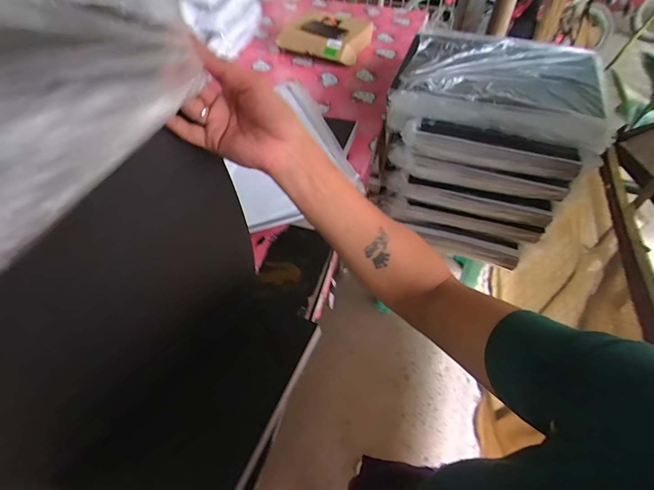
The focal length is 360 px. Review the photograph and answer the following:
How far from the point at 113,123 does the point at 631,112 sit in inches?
82.87

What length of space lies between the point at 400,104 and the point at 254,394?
30.35 inches

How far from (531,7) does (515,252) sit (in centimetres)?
136.2

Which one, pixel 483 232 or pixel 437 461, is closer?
pixel 483 232

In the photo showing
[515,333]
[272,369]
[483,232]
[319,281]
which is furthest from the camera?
[483,232]

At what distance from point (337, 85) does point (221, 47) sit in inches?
16.00

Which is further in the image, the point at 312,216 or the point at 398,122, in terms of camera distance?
the point at 398,122

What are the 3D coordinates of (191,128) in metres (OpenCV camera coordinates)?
(-0.125, -0.107, 0.334)

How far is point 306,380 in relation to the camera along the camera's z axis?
58.37 inches

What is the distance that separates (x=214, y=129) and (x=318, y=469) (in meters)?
1.385

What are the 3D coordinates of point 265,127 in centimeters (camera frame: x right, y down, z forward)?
(-5.5, -10.7, 32.8)

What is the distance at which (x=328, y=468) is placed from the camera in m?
1.362

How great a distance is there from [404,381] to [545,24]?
74.01 inches

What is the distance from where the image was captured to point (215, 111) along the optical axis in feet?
1.127

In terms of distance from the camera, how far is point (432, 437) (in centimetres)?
143.2

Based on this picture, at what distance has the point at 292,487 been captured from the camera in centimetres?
129.0

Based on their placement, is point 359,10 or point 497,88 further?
point 359,10

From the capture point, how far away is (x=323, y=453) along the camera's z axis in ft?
4.538

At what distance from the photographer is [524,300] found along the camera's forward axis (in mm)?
1278

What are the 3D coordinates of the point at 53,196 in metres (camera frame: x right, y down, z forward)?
(-0.150, -0.027, 0.198)

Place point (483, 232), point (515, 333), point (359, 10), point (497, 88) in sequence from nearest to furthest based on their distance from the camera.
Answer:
point (515, 333), point (497, 88), point (483, 232), point (359, 10)

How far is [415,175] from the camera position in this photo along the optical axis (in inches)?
40.52

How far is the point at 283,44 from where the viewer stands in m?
1.355
